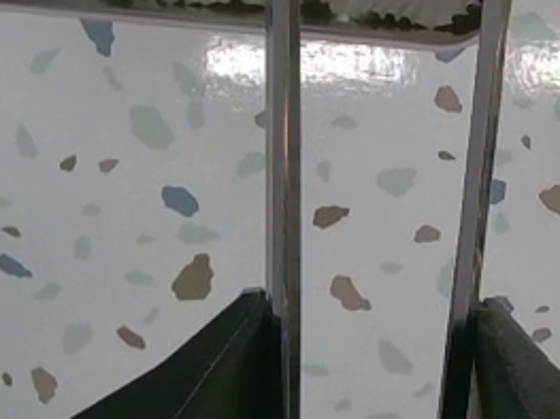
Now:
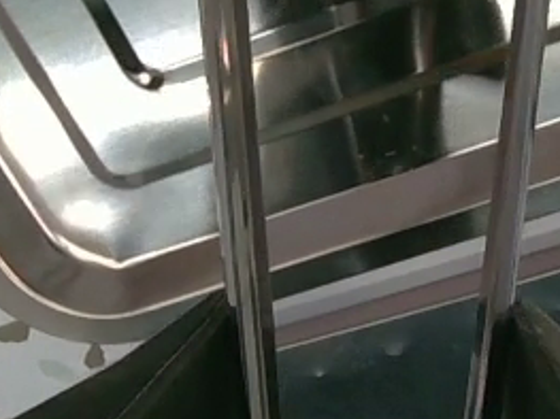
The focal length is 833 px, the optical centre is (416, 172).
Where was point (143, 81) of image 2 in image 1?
out of view
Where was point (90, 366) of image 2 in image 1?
out of view
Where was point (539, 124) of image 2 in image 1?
out of view
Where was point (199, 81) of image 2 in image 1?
out of view
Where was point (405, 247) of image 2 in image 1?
out of view
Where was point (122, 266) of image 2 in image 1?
out of view
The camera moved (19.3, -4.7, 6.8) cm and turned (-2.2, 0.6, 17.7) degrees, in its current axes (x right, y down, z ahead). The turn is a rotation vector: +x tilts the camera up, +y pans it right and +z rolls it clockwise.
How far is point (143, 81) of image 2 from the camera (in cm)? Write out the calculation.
Same point in image 1: out of view, so can't triangulate
Depth: about 20.8 cm
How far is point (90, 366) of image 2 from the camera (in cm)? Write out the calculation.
Same point in image 1: out of view, so can't triangulate
Depth: about 25.3 cm
